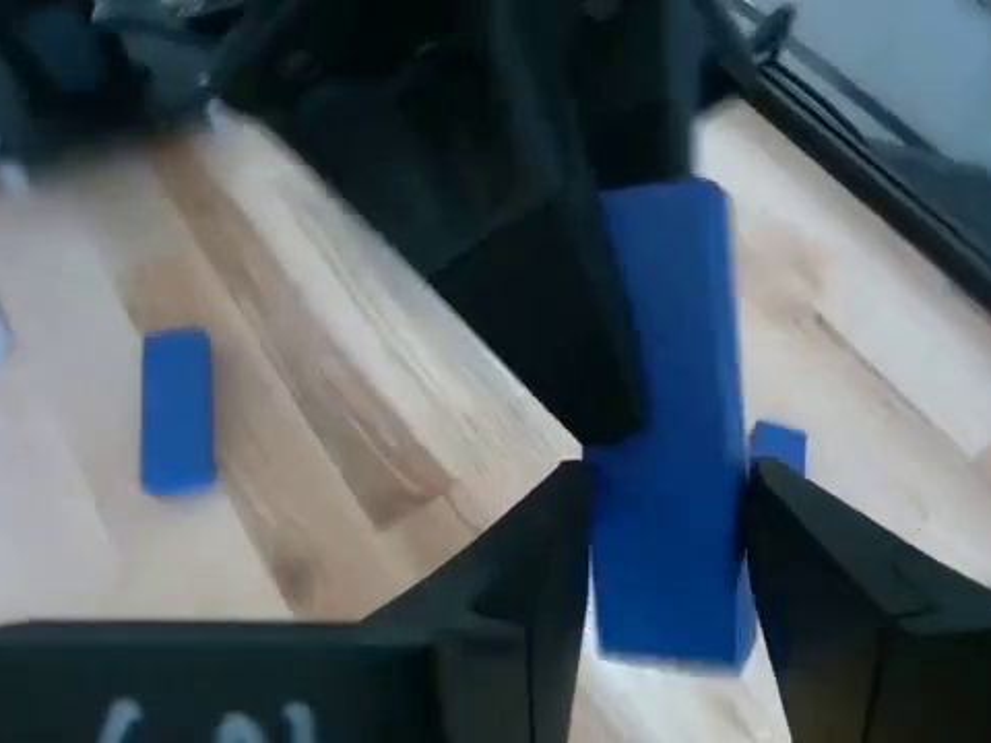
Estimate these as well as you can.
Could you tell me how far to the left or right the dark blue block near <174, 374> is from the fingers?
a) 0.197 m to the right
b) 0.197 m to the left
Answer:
b
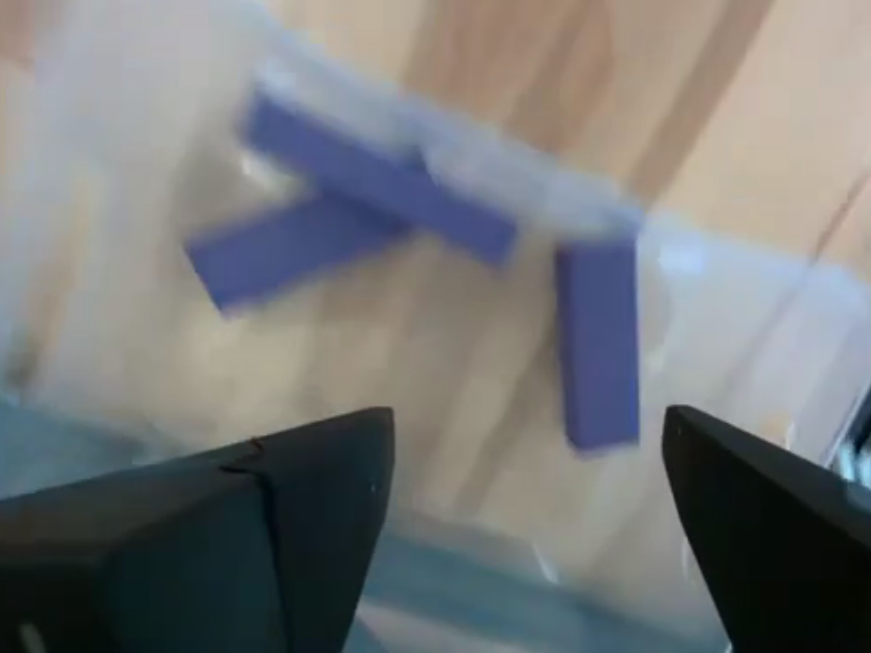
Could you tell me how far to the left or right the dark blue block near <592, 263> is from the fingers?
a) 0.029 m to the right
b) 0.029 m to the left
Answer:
a
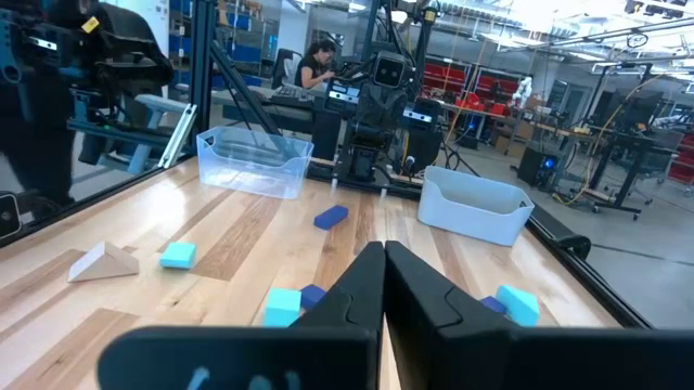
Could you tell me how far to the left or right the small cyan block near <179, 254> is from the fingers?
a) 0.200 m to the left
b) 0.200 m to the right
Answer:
a
